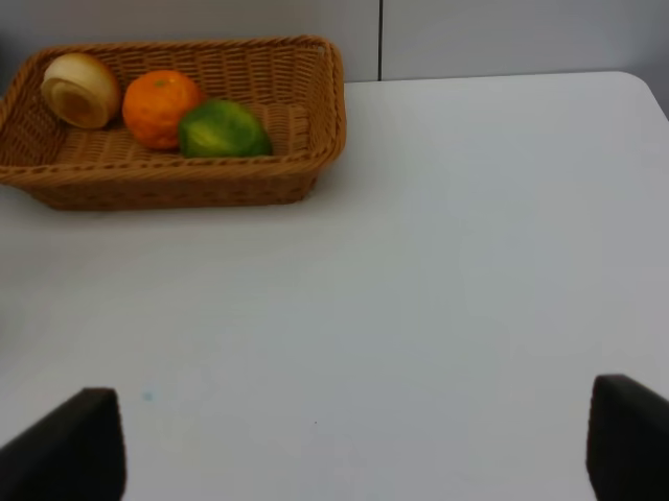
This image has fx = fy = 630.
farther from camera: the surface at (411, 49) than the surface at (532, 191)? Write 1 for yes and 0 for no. 1
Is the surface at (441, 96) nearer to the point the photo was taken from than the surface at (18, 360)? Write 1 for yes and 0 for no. 0
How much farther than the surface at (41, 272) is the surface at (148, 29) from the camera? 11.6 centimetres
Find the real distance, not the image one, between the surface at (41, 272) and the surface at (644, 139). 53.9 centimetres
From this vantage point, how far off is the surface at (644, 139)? 58.8 centimetres
